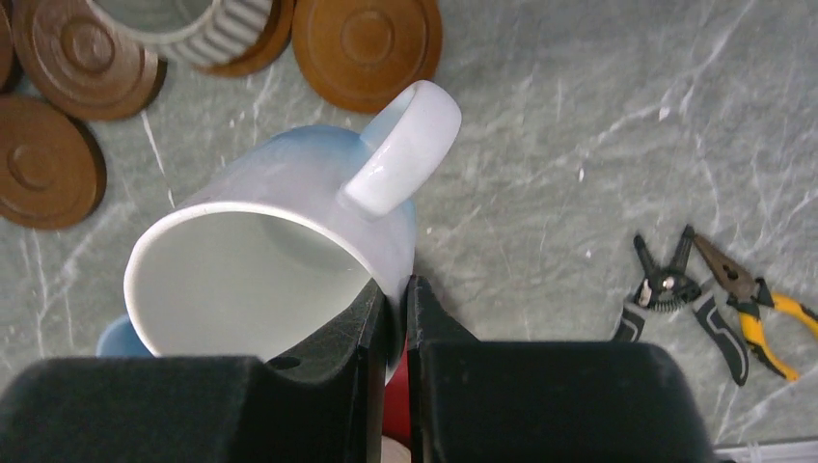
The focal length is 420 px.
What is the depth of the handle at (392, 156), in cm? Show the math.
Real size: about 4.2 cm
Edge pixels: (351, 198), (452, 97)
Apparent size = sqrt((452 - 351)^2 + (198 - 97)^2) = 143 px
Depth = focal length * real size / apparent size = 420 * 4.2 / 143 = 12.3 cm
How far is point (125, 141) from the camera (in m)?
0.34
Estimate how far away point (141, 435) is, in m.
0.03
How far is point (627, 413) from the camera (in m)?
0.03
